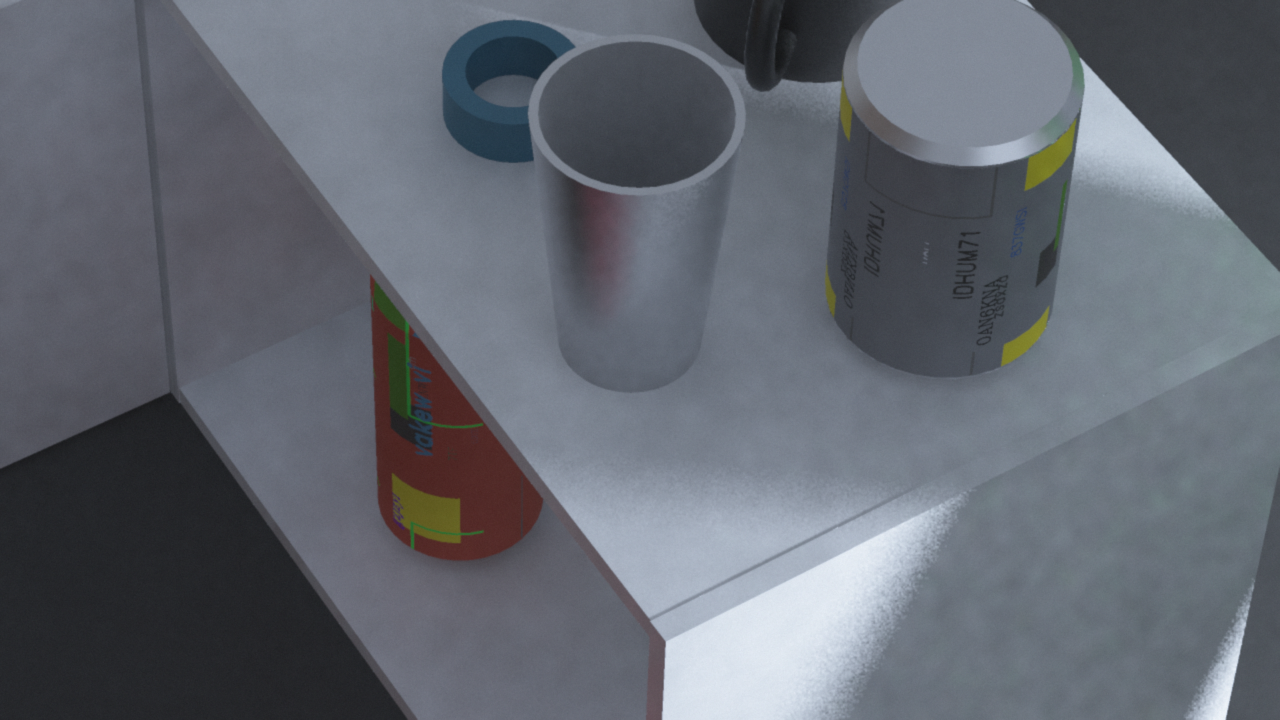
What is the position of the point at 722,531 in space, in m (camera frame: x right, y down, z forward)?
(0.026, 0.053, 1.411)

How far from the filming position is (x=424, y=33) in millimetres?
1542

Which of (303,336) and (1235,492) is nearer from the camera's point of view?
(1235,492)

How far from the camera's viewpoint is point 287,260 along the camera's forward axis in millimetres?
1725

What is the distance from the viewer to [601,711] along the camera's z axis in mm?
1652

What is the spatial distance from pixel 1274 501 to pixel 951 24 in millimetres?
396

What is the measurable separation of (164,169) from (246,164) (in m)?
0.037

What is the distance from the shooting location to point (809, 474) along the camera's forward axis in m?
1.426

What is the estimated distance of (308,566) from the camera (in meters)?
1.690

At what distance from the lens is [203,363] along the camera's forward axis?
68.51 inches

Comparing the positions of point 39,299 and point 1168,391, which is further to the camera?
point 39,299

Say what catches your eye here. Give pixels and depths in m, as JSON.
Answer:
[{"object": "cup", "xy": [630, 238], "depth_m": 1.375}]

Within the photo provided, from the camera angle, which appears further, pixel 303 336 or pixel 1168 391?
pixel 303 336

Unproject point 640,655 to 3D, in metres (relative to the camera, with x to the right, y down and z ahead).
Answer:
(0.000, 0.108, 1.668)

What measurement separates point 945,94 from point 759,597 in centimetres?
16.4

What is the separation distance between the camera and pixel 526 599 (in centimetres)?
168.3

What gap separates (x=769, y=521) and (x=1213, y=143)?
494mm

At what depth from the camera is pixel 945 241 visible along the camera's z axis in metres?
1.394
